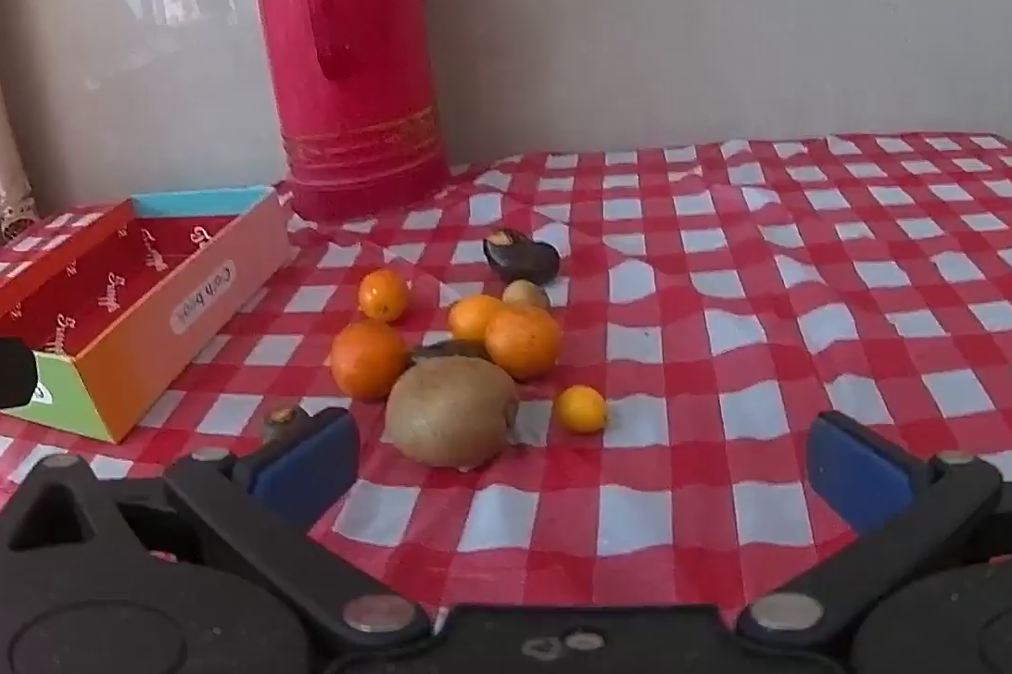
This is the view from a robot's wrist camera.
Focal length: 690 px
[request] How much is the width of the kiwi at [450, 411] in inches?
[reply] ~2.2 in
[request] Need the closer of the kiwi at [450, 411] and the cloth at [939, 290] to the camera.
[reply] the kiwi
